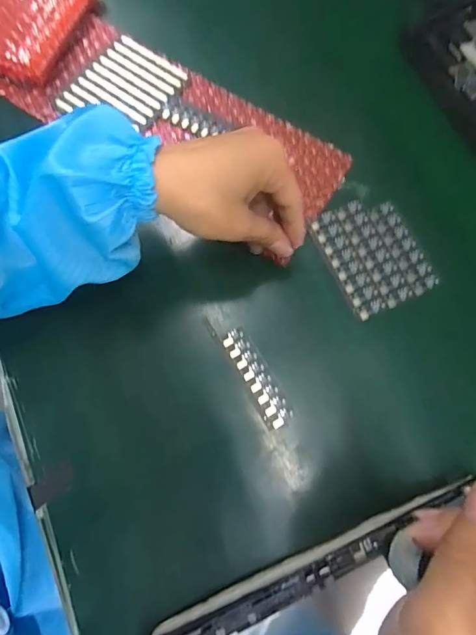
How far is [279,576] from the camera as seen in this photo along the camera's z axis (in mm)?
261

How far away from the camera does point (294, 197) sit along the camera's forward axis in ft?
0.89

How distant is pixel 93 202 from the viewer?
0.745 feet

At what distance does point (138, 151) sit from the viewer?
0.24 metres

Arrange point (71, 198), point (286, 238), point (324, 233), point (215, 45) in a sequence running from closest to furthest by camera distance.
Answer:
point (71, 198) → point (286, 238) → point (324, 233) → point (215, 45)

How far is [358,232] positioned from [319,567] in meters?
0.25

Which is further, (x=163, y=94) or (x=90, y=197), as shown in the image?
(x=163, y=94)

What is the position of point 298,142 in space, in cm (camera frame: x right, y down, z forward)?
(5.3, -15.4, 36.1)

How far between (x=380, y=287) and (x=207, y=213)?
0.517 feet

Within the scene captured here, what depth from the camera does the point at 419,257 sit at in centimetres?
33.6

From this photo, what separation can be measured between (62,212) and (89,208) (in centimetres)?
1.5

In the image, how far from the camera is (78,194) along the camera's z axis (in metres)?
0.22

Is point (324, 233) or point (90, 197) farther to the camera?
point (324, 233)

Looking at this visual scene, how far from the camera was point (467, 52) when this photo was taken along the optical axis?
1.228 feet

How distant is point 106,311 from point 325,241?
207 millimetres

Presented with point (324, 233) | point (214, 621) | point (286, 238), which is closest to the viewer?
point (214, 621)

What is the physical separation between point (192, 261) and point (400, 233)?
0.18 metres

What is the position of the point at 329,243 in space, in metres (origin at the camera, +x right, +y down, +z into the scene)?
(0.075, -0.061, 0.338)

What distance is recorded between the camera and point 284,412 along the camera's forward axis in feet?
1.00

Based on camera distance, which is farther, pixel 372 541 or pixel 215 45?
pixel 215 45

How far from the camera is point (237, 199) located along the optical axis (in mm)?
254

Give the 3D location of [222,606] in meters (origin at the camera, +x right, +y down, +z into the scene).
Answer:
(-0.010, 0.179, 0.255)
